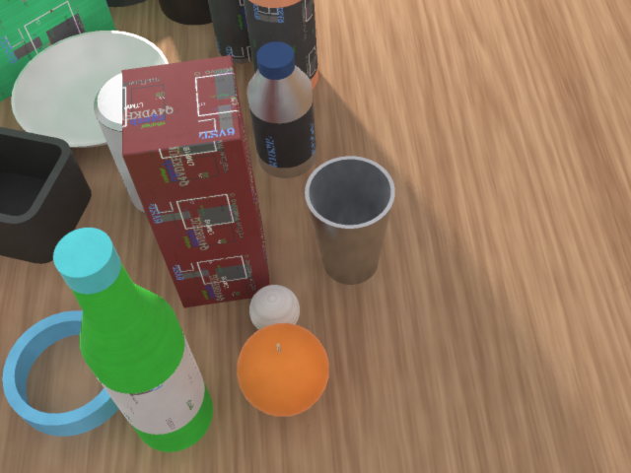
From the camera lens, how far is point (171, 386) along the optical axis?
48.3 cm

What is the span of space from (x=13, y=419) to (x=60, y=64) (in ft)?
1.200

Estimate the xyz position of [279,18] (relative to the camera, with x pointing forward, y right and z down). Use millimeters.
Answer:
(668, -31, -191)

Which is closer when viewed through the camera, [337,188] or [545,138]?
[337,188]

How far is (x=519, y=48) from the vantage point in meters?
0.778

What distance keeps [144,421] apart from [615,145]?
1.583 feet

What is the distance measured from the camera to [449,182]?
2.261 ft

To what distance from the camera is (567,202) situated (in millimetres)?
672

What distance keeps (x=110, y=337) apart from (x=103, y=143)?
31.0cm

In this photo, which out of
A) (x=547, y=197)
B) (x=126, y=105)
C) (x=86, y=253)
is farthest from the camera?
(x=547, y=197)

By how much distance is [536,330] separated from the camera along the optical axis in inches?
23.84

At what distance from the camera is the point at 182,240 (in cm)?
55.0

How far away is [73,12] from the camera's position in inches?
30.11

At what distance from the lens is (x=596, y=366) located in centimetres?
58.7

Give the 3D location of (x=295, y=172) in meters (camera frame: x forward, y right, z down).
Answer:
(0.696, -0.018, -0.058)

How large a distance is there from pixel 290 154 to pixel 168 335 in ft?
0.859

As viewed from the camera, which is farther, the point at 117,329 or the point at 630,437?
the point at 630,437
